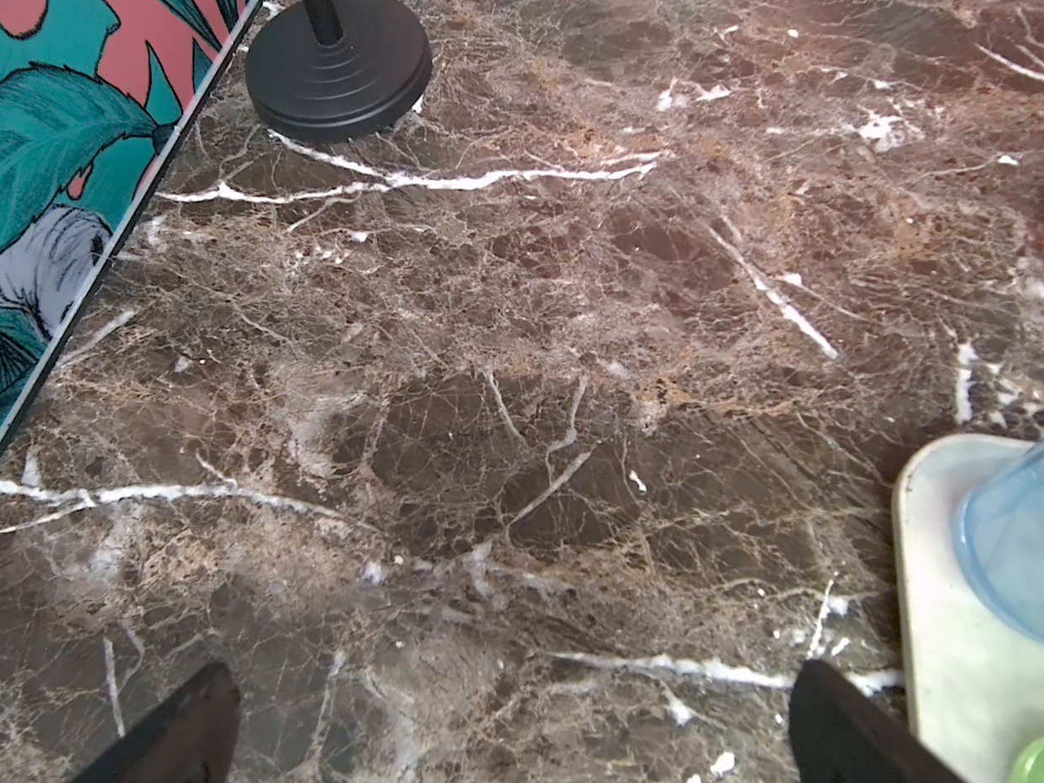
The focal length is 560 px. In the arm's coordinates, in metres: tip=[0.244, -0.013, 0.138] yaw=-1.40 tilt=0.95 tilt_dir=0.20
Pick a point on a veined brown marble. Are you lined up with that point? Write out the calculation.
Veined brown marble: pixel (499, 391)
Going straight down, the gripper lands at: (515, 692)
Offset right in the image ≈ -0.006 m
Offset up in the image ≈ 0.115 m
Image right, in the arm's axes = (cos(yaw), sin(yaw)) = (cos(-1.40), sin(-1.40)) = (0.170, -0.985)
Image up, in the arm's axes = (-sin(yaw), cos(yaw)) = (0.985, 0.170)
Move = offset right * image right + offset up * image up = -0.006 * (0.170, -0.985) + 0.115 * (0.985, 0.170) = (0.112, 0.025) m
New position = tip + move = (0.244, -0.013) + (0.112, 0.025) = (0.356, 0.012) m
Length of the move = sqrt(0.112^2 + 0.025^2) = 0.115 m
Lined up (within 0.02 m)? 0.115 >= 0.02, so no
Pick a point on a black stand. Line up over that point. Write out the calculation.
Black stand: pixel (337, 60)
Going straight down, the gripper lands at: (515, 692)
Offset right in the image ≈ -0.099 m
Offset up in the image ≈ 0.308 m
Image right, in the arm's axes = (cos(yaw), sin(yaw)) = (cos(-1.40), sin(-1.40)) = (0.170, -0.985)
Image up, in the arm's axes = (-sin(yaw), cos(yaw)) = (0.985, 0.170)
Move = offset right * image right + offset up * image up = -0.099 * (0.170, -0.985) + 0.308 * (0.985, 0.170) = (0.287, 0.150) m
New position = tip + move = (0.244, -0.013) + (0.287, 0.150) = (0.531, 0.137) m
Length of the move = sqrt(0.287^2 + 0.150^2) = 0.324 m
Lined up already (within 0.02 m)? 0.324 >= 0.02, so no
